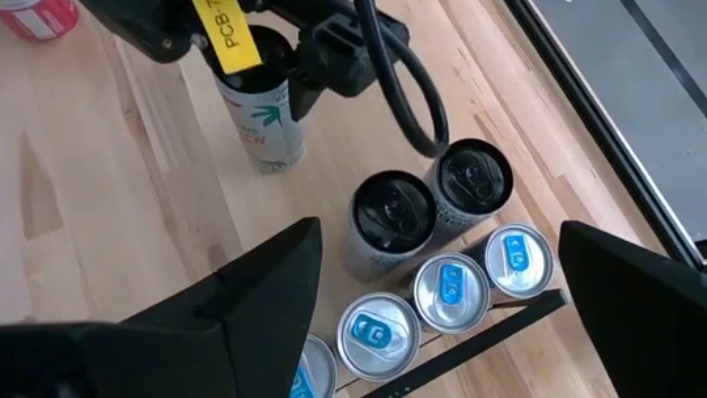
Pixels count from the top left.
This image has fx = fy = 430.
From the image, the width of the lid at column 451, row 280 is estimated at 50 mm.
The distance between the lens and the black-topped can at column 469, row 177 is 288 mm.
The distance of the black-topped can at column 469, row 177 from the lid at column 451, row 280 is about 70 mm.
